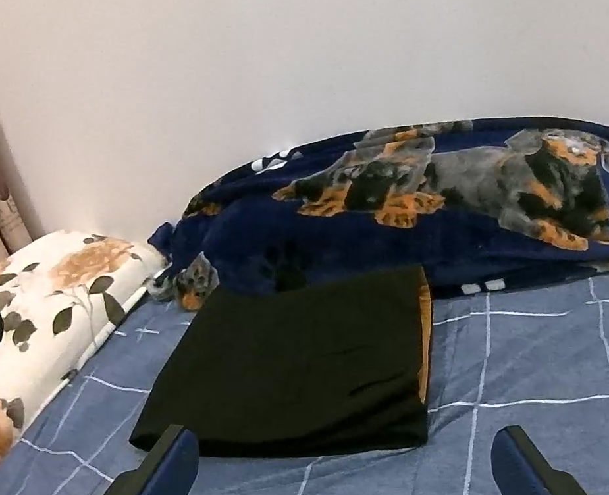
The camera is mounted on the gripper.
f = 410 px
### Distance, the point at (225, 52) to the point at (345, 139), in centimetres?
24.8 centimetres

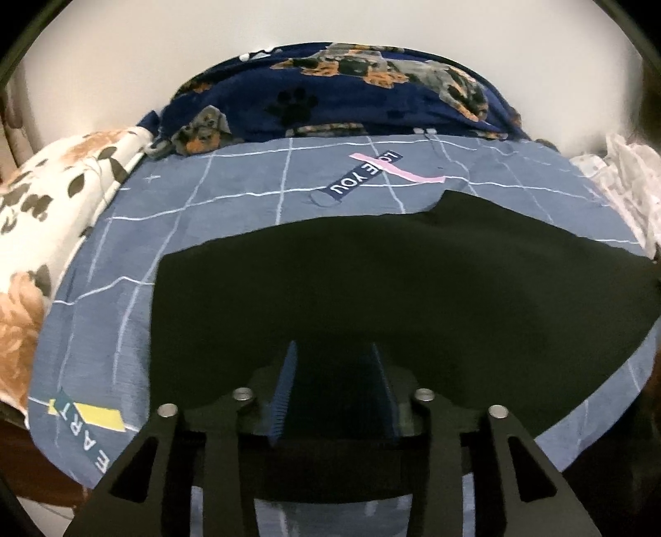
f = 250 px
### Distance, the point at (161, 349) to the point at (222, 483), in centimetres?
11.5 centimetres

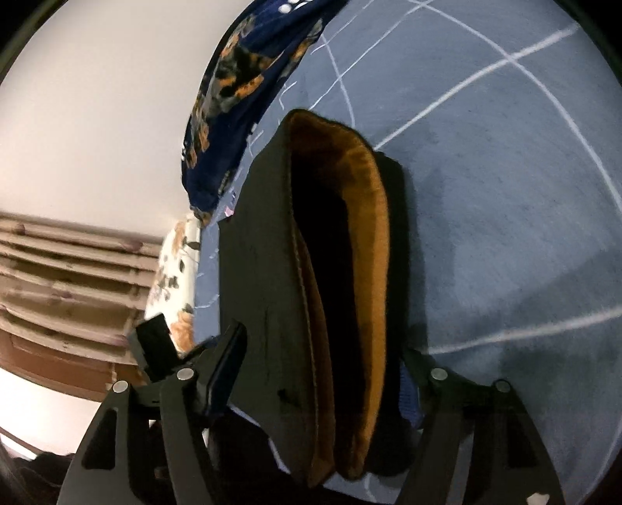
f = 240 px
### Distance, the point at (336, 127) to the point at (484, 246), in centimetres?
8.9 centimetres

